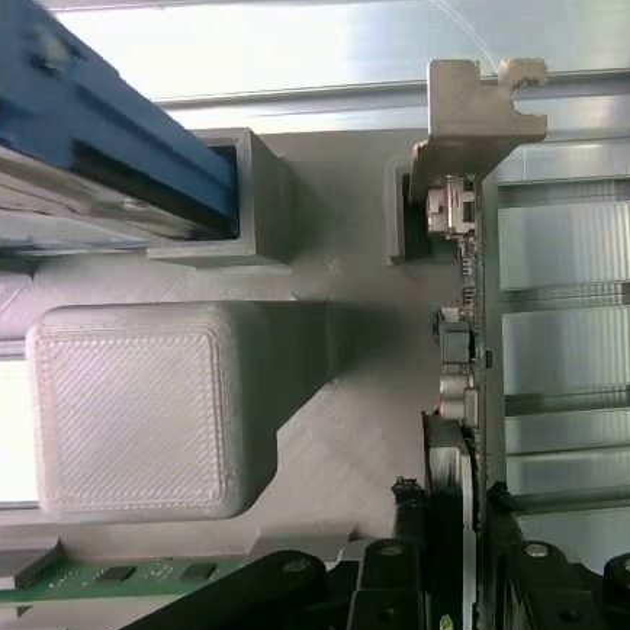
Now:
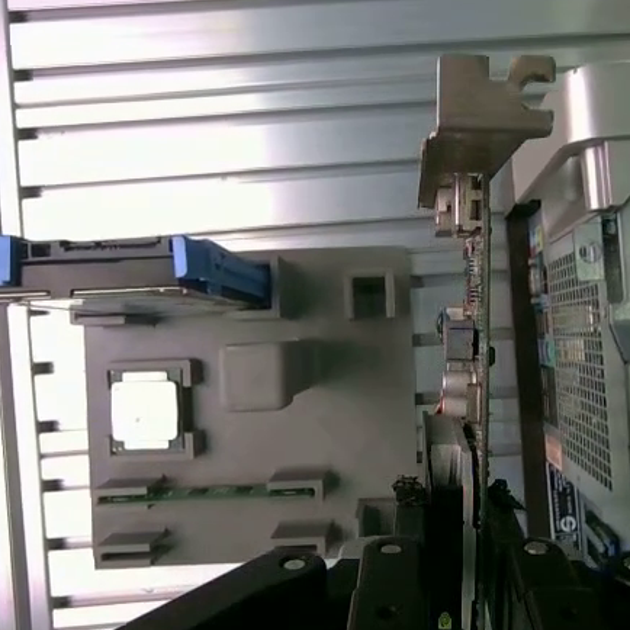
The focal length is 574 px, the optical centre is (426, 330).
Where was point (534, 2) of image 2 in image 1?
out of view
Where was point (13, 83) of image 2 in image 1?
out of view
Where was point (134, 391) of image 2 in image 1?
out of view
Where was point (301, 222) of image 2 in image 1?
[298, 86]
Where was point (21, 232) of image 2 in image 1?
out of view
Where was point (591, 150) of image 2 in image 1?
out of view
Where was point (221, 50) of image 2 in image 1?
out of view
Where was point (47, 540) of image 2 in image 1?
out of view
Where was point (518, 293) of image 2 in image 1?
out of view
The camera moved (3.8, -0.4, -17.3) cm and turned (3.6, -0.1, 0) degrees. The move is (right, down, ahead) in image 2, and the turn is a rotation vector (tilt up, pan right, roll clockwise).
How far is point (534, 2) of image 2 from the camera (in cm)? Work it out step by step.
In image 1: out of view, so can't triangulate
Depth by eye ≈ 39.5 cm
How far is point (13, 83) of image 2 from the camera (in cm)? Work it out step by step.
In image 1: out of view, so can't triangulate
Depth by eye ≈ 39.2 cm
